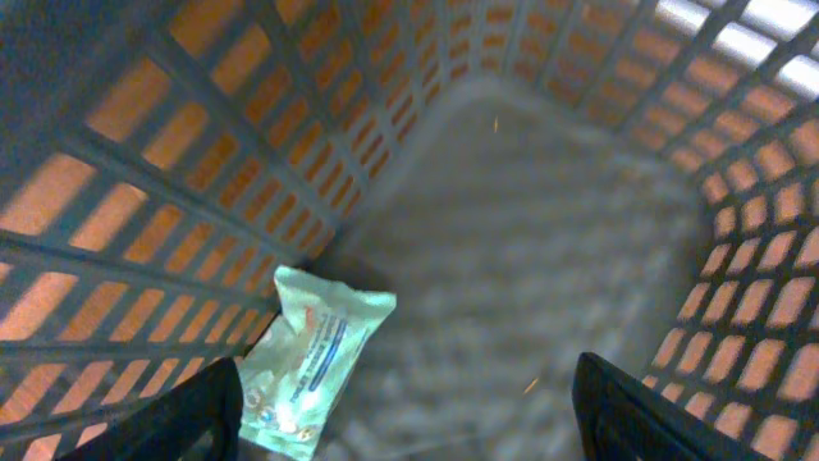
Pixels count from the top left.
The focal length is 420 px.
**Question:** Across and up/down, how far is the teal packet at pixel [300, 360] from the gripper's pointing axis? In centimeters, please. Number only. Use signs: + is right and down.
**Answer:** (-7.1, 11.9)

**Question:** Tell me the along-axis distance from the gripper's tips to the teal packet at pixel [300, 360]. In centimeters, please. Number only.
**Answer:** 13.1

